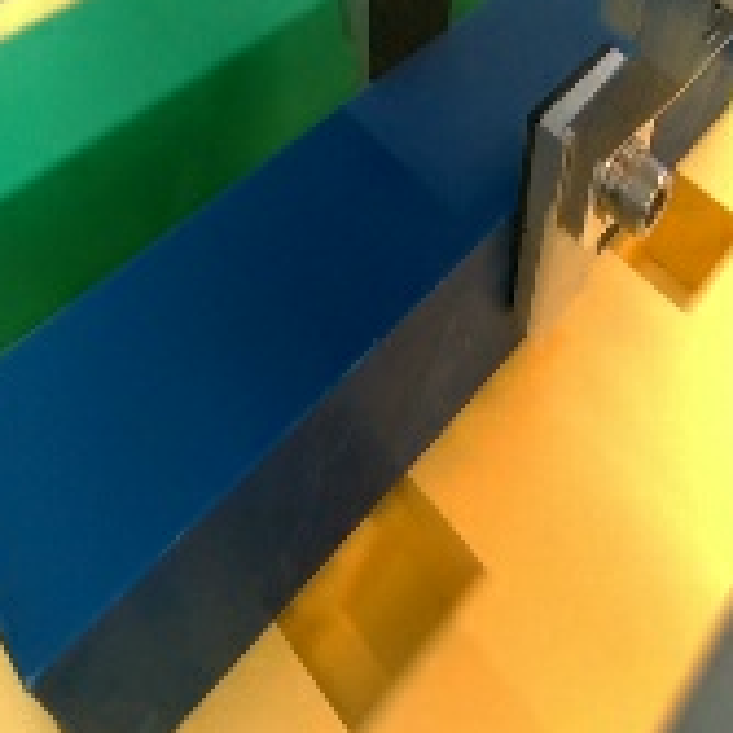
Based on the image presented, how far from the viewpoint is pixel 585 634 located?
0.395ft

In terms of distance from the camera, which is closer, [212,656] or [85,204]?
[212,656]

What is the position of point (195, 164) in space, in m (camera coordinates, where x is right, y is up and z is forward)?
(-0.039, 0.035, 0.163)

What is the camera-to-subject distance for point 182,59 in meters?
0.155

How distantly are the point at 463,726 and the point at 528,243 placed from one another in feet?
0.205

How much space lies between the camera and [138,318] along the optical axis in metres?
0.106

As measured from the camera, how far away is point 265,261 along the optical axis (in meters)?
0.112

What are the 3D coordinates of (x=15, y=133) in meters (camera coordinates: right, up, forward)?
(-0.070, 0.035, 0.143)

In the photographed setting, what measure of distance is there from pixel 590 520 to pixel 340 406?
0.058 metres

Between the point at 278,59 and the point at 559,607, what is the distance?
112mm

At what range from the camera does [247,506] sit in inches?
3.83

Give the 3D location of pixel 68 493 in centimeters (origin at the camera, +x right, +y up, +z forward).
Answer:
(-3.8, -1.2, 9.2)

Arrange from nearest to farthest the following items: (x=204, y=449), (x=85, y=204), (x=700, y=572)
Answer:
1. (x=204, y=449)
2. (x=700, y=572)
3. (x=85, y=204)

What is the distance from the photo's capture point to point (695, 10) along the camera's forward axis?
94 millimetres

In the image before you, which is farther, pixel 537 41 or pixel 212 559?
pixel 537 41

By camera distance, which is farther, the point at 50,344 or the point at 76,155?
the point at 76,155

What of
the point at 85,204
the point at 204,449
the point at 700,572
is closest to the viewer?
the point at 204,449

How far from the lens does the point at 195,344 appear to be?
0.340ft

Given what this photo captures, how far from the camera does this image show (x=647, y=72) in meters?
0.106

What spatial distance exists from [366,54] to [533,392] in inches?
2.46

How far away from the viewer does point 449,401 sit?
5.34 inches

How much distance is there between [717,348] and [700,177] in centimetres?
4.6

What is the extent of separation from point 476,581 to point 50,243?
10.1 cm
